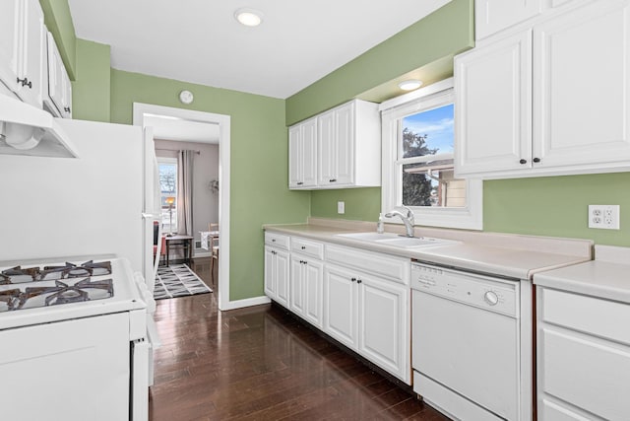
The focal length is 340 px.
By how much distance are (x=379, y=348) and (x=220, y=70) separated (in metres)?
2.79

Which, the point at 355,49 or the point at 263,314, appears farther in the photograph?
the point at 263,314

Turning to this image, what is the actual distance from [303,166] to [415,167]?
1.32m

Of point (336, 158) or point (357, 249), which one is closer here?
point (357, 249)

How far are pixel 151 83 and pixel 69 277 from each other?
248 cm

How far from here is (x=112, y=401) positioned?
3.49 ft

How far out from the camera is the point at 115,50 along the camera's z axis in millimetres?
2791

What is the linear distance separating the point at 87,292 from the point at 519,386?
177cm

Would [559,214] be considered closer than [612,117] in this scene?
No

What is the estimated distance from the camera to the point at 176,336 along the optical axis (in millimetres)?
2953

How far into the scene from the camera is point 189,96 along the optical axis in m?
3.47

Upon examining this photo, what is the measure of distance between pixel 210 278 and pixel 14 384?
4.43m

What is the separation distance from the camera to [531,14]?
171 centimetres

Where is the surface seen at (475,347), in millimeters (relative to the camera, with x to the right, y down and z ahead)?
(779, 662, 1624)

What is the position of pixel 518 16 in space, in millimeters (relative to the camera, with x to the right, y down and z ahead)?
(1062, -1013, 1754)

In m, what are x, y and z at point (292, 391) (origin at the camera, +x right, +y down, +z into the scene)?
(-0.14, 1.14, 2.11)

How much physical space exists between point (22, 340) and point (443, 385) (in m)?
1.83

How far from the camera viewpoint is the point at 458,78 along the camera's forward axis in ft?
6.75

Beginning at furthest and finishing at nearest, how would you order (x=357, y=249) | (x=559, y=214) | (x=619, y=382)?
(x=357, y=249) > (x=559, y=214) > (x=619, y=382)

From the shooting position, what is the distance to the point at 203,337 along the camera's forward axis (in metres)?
2.95

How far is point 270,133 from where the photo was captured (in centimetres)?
401

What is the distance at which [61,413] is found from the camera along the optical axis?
3.29 ft

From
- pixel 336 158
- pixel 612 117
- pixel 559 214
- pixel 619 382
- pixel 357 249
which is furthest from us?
pixel 336 158
